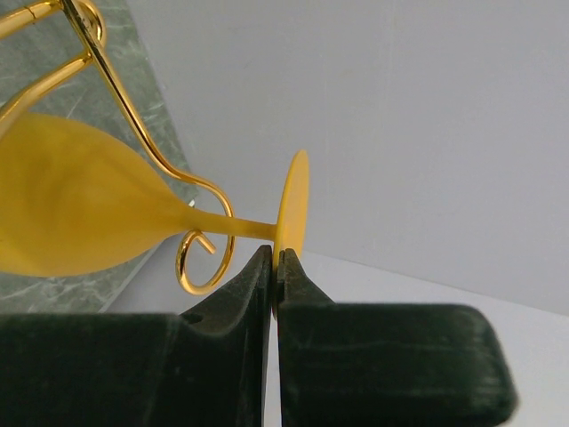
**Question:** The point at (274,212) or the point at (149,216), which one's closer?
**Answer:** the point at (149,216)

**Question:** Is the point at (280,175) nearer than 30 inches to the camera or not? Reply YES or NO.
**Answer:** YES

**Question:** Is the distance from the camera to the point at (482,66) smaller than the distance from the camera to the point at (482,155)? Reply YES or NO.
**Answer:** YES

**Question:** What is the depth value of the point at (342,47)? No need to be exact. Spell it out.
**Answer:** thirteen inches

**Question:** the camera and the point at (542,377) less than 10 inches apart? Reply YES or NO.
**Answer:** NO

